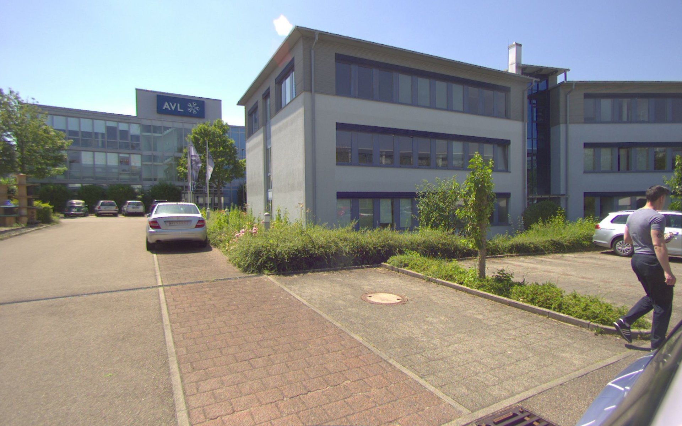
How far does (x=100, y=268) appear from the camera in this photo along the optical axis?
7.74 metres

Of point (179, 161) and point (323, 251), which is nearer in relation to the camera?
point (323, 251)

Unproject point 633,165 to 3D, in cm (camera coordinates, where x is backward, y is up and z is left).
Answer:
(-2371, 278, -1999)

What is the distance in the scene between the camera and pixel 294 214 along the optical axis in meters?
17.6

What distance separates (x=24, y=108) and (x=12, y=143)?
4055mm

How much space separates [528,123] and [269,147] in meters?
16.4

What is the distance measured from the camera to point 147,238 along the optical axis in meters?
10.6

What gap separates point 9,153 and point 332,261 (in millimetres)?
33706

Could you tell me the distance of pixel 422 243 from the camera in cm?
931

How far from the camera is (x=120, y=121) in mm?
42096

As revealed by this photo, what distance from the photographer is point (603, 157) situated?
23581 millimetres

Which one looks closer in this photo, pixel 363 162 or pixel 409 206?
pixel 363 162

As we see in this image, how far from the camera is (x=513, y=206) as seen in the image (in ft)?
72.7

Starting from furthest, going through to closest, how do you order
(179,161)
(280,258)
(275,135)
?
(179,161)
(275,135)
(280,258)

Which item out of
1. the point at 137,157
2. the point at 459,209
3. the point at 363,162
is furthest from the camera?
the point at 137,157

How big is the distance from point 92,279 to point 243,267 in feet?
9.03

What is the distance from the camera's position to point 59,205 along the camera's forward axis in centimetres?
3554

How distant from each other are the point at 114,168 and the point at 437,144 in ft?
127

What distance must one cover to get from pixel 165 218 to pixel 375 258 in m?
6.27

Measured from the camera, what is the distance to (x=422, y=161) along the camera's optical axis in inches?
760

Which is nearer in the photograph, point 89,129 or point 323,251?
point 323,251

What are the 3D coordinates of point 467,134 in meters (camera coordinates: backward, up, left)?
(-20.43, 4.17, -7.61)

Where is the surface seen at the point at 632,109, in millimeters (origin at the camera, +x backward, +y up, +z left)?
(-24862, 6722, -20874)
